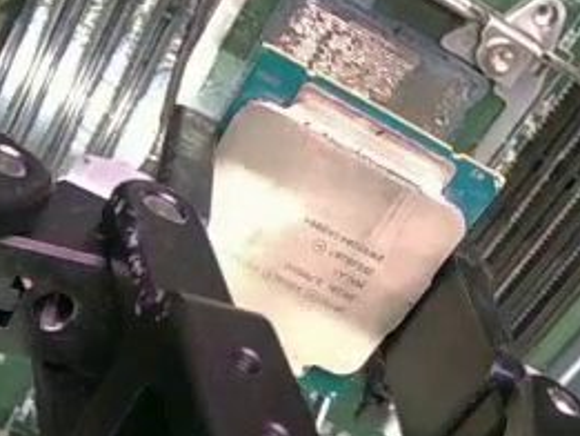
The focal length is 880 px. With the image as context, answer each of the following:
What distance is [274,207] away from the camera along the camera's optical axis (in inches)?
5.68

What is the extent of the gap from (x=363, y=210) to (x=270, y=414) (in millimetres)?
68

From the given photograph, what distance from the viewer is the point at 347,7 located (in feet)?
0.66

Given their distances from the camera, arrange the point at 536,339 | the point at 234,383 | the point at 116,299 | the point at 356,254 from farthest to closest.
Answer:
1. the point at 536,339
2. the point at 356,254
3. the point at 116,299
4. the point at 234,383

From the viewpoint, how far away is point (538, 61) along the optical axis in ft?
0.69

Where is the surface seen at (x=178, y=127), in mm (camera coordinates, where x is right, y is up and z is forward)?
(-18, 14, 140)

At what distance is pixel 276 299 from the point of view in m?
0.15

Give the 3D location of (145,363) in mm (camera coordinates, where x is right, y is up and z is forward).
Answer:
(-15, -15, 90)

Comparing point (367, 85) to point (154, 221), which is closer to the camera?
point (154, 221)

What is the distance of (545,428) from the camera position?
0.11 meters

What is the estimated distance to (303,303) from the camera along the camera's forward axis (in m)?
0.15

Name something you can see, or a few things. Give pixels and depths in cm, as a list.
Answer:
- cpu [341, 221]: 14.5 cm
- dark open socket [385, 43]: 20.5 cm

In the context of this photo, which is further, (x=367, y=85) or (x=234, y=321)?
(x=367, y=85)

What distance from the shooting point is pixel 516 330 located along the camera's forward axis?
0.24m

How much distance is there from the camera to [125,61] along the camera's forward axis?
0.681ft

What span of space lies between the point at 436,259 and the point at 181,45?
9.0 cm

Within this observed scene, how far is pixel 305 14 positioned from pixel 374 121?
6.7cm

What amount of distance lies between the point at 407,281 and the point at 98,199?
0.06 m
